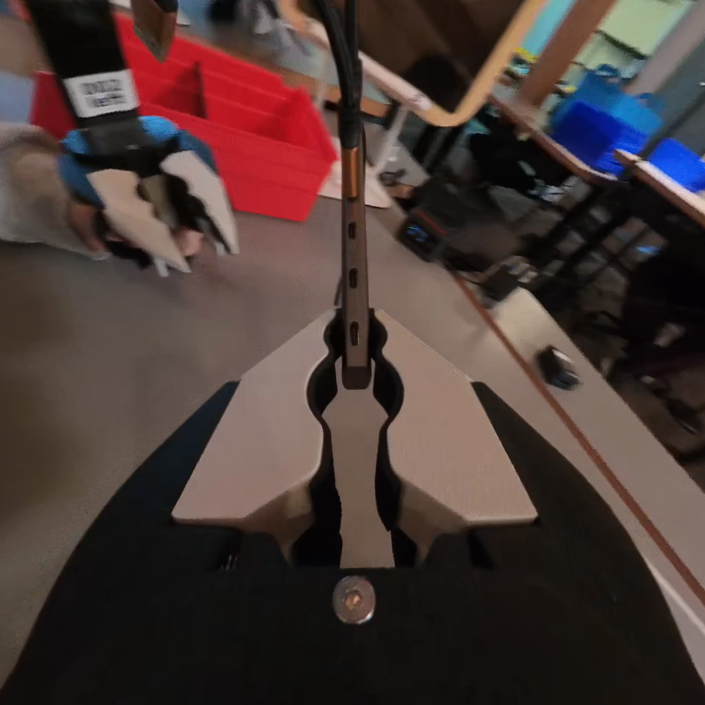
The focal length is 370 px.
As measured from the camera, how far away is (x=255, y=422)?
0.276 ft

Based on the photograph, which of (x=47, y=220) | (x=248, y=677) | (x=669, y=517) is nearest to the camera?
(x=248, y=677)

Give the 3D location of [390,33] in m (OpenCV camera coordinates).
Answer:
(0.053, -0.447, 0.504)

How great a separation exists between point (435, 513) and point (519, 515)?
0.57 inches

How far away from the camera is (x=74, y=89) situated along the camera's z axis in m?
0.242

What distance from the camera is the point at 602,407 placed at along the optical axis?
530mm

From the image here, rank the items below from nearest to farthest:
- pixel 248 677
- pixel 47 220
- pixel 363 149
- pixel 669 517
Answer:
pixel 248 677, pixel 363 149, pixel 47 220, pixel 669 517

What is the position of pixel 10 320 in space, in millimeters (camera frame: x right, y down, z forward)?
(-252, -24, 275)

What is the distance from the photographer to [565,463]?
0.244 ft

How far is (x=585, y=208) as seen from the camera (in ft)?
5.636

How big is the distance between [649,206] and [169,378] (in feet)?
5.833

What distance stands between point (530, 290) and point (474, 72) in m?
1.678

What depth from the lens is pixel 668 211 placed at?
4.464ft

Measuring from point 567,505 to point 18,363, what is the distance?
1.093 feet

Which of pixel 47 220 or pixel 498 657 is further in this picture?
pixel 47 220

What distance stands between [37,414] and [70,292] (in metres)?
0.113

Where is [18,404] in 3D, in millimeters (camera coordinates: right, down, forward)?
(-218, 33, 245)

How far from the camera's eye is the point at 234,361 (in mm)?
331

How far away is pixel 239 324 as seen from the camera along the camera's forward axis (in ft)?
1.174

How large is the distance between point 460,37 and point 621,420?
57.7cm

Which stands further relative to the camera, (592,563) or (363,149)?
(363,149)

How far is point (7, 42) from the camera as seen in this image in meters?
0.482
